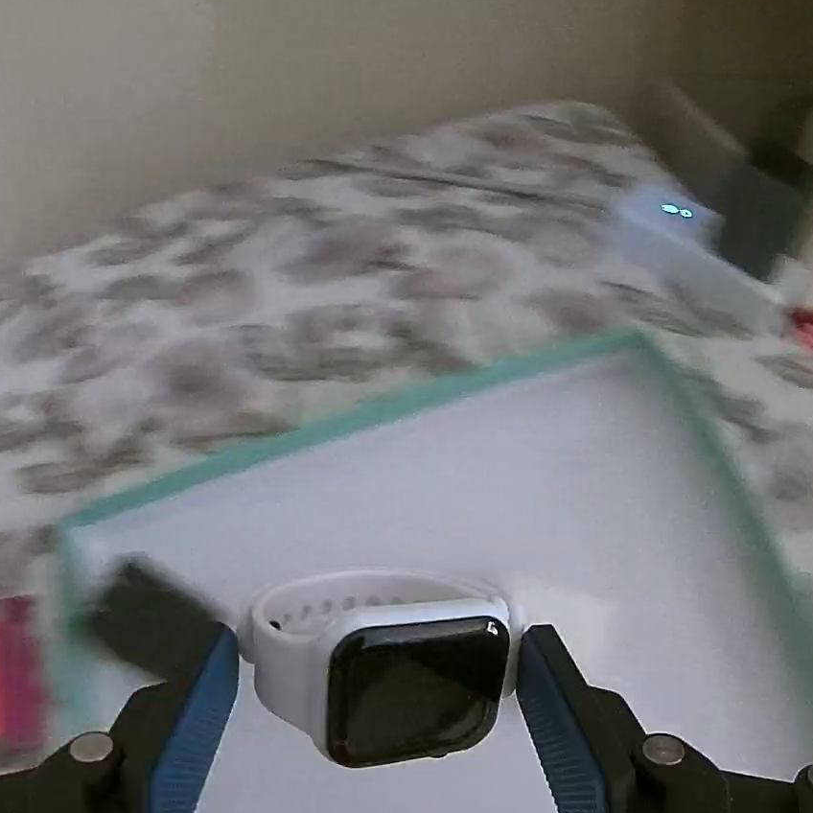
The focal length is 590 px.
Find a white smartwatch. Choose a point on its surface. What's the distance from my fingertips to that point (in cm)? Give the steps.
Where the fingertips would meet: pixel (374, 641), depth ≈ 12.9 cm
White smartwatch: pixel (388, 665), depth ≈ 9.8 cm
Ahead = object depth - fingertip depth = 9.8 - 12.9 = -3.1 cm
Right of the fingertips ≈ 0.2 cm
Down from the fingertips ≈ -0.4 cm
Distance = √(ahead² + right² + down²) = √((-3.1)² + 0.2² + (-0.4)²) = 3.1 cm
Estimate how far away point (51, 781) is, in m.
0.06
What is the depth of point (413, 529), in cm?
25.5
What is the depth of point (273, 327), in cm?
32.4
